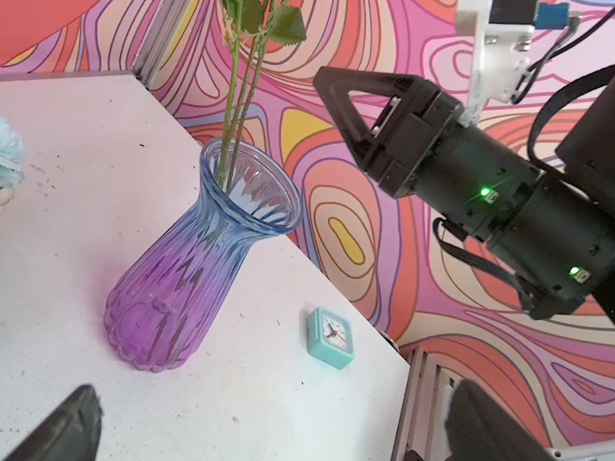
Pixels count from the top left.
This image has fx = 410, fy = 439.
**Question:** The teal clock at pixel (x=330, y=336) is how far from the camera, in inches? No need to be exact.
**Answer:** 22 inches.

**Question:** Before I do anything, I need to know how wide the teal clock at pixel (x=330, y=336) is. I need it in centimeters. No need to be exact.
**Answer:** 7 centimeters.

